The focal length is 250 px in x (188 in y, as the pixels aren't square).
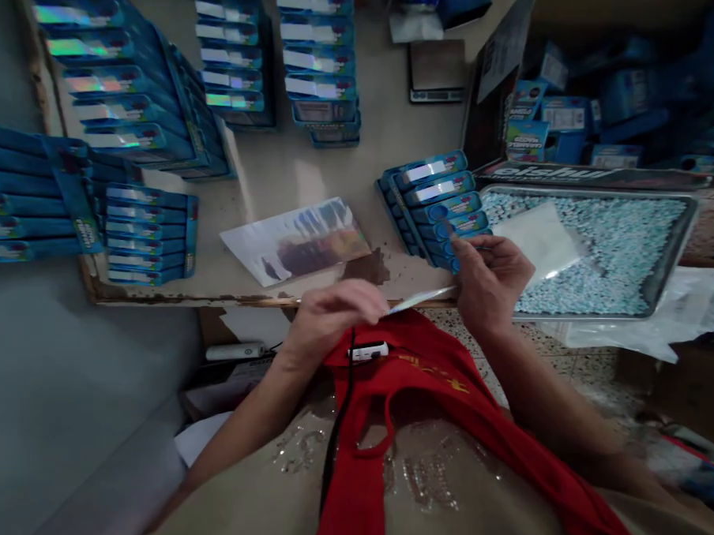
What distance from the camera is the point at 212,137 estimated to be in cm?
41.8

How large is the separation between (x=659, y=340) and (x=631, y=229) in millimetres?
648

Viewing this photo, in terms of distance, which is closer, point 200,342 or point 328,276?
point 328,276

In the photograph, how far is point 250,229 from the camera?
1.592 ft

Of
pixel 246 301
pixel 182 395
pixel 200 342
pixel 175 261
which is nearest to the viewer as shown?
pixel 175 261

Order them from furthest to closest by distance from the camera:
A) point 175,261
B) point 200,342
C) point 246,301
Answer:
point 200,342
point 246,301
point 175,261

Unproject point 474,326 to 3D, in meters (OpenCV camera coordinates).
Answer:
(0.121, 0.080, 0.255)

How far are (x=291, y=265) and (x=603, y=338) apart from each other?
1.104 metres

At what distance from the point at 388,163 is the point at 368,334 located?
466 mm

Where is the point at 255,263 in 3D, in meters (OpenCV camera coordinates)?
(-0.204, -0.011, 0.516)

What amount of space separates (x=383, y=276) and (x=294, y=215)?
250 mm

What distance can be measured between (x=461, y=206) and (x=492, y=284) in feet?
0.556

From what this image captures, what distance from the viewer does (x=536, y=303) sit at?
0.599 metres

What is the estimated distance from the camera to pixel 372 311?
0.232 m

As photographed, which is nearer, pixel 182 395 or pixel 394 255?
pixel 394 255

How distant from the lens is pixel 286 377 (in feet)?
0.901

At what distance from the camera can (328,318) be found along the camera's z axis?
249 mm

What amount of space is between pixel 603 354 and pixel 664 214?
182.0 centimetres

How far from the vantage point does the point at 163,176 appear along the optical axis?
1.605ft

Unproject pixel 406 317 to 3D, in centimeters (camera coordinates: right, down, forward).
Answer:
(12.8, 17.0, 64.7)

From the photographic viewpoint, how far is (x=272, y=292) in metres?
0.561

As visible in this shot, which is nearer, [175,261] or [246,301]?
[175,261]

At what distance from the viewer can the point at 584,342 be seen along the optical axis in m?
0.876
